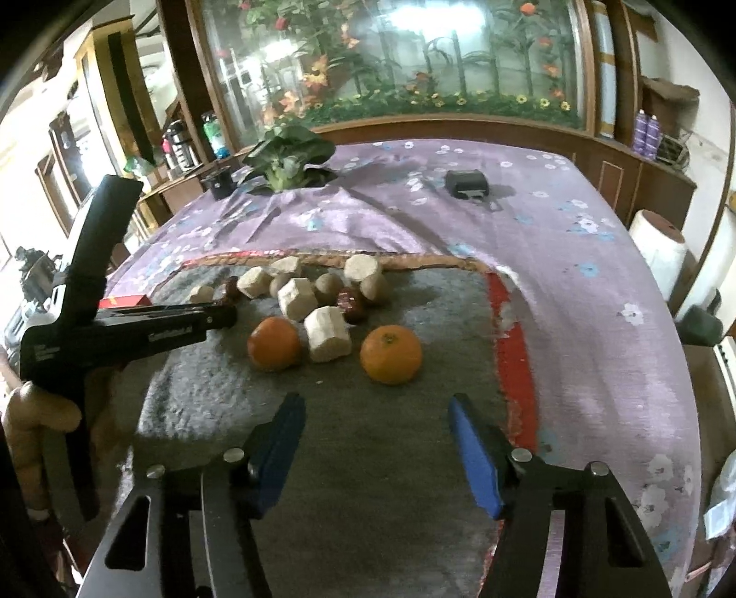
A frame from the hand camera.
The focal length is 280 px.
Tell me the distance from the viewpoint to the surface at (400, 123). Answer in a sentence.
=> The surface at (400, 123) lies at roughly 97.9 cm from the camera.
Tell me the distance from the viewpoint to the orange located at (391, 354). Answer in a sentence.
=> The orange located at (391, 354) lies at roughly 14.4 cm from the camera.
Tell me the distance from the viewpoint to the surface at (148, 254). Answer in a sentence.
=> The surface at (148, 254) lies at roughly 41.6 cm from the camera.
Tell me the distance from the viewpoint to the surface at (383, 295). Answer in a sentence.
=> The surface at (383, 295) lies at roughly 19.2 cm from the camera.
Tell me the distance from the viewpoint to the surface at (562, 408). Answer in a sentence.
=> The surface at (562, 408) lies at roughly 12.8 cm from the camera.
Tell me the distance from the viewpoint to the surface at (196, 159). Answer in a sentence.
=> The surface at (196, 159) lies at roughly 131.9 cm from the camera.
